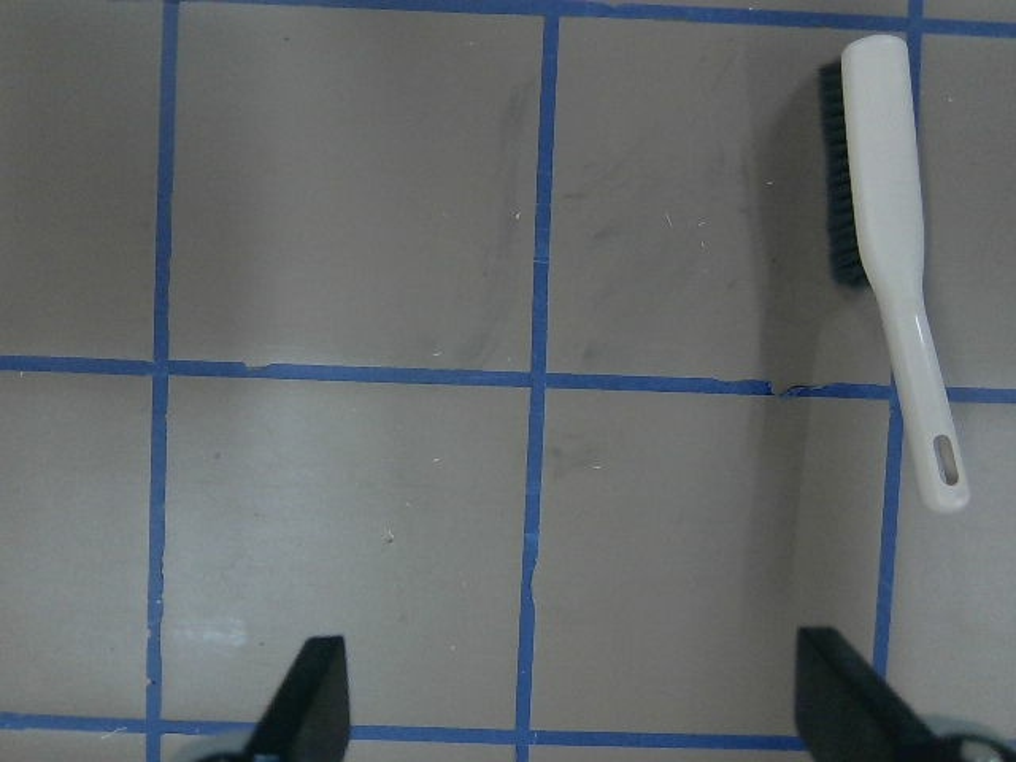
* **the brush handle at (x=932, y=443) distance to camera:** 16 in
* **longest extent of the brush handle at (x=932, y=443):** 5 in
